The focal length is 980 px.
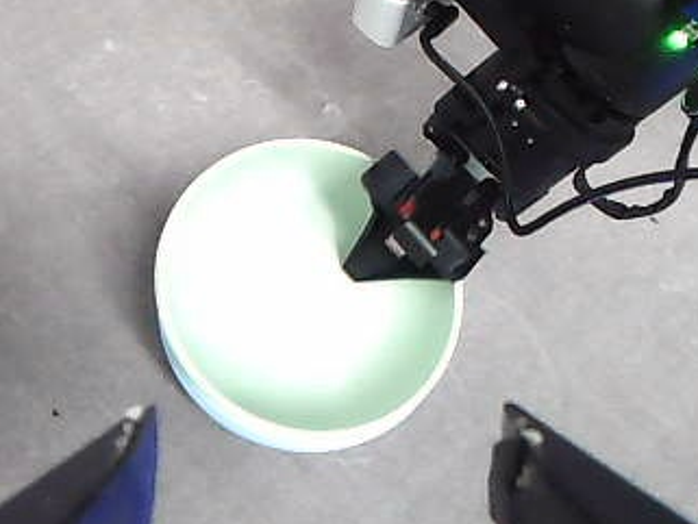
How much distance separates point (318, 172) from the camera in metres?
0.469

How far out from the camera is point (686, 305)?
56.5 cm

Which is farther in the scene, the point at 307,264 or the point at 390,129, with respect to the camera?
the point at 390,129

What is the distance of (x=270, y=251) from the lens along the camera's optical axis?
0.469 meters

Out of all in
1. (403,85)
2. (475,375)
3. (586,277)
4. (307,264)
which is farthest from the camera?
(403,85)

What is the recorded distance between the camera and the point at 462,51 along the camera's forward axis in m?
0.610

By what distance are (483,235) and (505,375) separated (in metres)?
0.119

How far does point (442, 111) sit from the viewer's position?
0.420 metres

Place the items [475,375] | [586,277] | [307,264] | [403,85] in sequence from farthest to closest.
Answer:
1. [403,85]
2. [586,277]
3. [475,375]
4. [307,264]

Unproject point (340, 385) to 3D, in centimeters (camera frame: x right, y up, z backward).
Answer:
(-0.4, -5.6, -44.7)

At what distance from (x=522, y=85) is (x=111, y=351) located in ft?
0.801

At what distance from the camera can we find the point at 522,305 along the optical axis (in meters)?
0.547

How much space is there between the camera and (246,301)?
458 mm

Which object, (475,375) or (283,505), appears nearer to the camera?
(283,505)

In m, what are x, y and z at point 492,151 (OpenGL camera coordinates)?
(0.059, 0.045, -0.403)

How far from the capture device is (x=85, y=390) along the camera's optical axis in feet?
1.579

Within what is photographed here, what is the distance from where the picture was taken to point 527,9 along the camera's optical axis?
354 millimetres

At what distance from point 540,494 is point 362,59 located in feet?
1.686

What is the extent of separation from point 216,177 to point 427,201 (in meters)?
0.098

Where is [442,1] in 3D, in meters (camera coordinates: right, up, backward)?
(0.036, 0.101, -0.379)

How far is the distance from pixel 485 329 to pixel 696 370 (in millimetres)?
119

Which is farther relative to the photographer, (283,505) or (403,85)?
(403,85)

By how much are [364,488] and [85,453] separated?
38.4 centimetres
